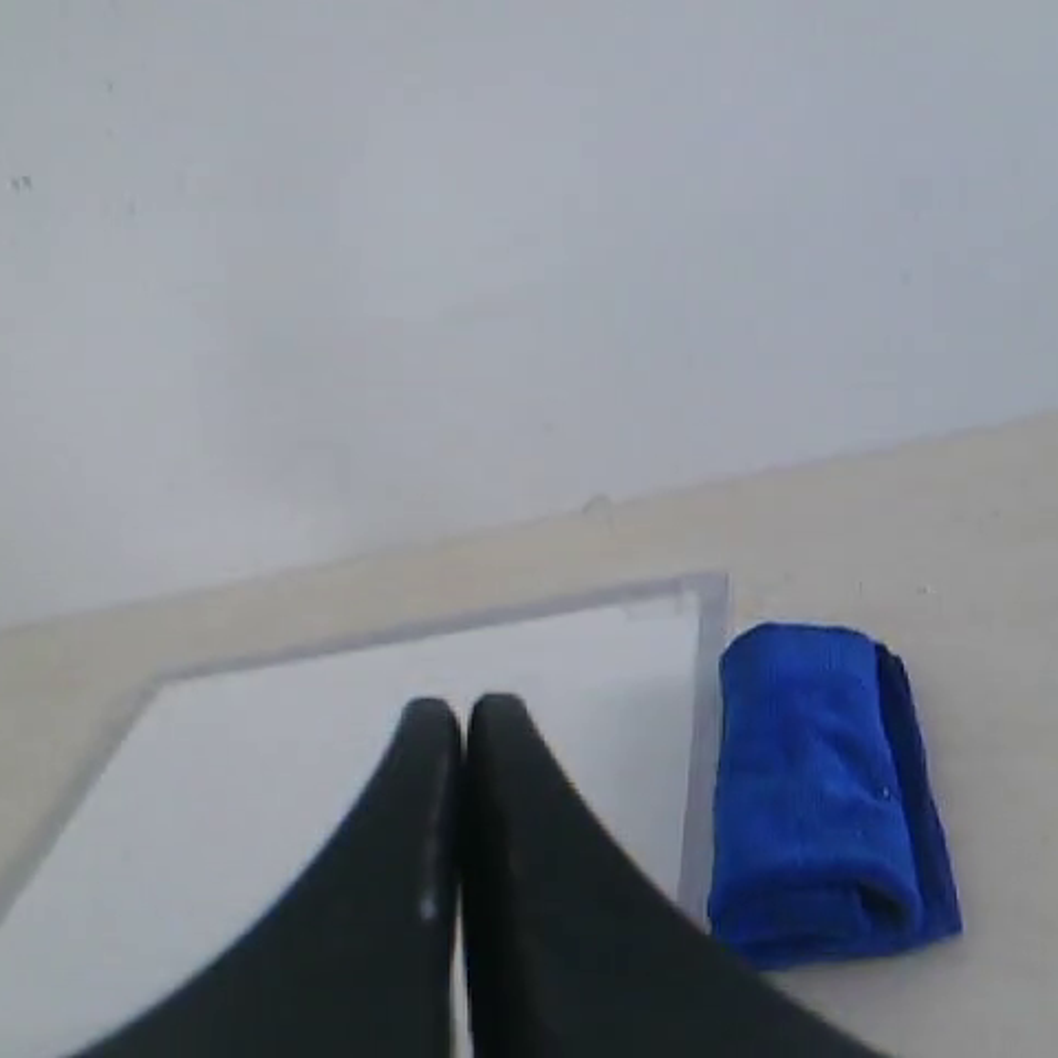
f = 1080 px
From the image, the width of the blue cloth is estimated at 0.08 m.
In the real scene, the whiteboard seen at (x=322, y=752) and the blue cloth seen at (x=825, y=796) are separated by 0.30 m, point to point.
